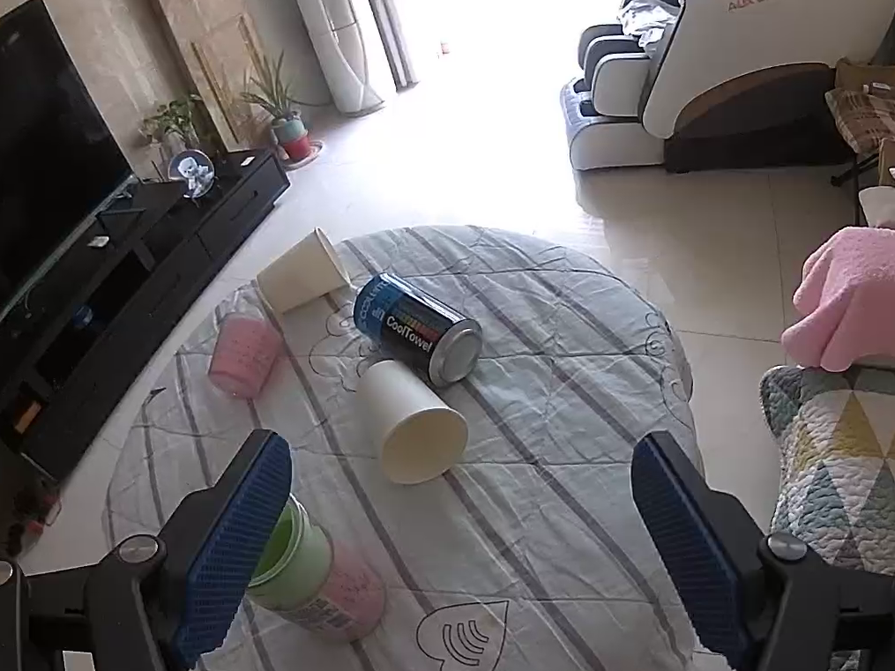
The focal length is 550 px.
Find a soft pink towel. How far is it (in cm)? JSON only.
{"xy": [876, 289], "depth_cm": 60.9}
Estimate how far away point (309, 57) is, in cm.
273.9
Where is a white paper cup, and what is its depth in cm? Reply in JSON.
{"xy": [421, 436], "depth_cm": 38.8}
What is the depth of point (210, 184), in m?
1.956
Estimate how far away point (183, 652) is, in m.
0.062
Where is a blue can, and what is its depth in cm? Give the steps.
Location: (406, 321)
Endpoints: (357, 296), (475, 364)
Size in the image = √((475 - 357)² + (364 - 296)²) = 136 px
Actual size ≈ 12.4 cm
Depth = focal length × actual size / size in the image = 550 × 12.4 / 136 = 50.1 cm
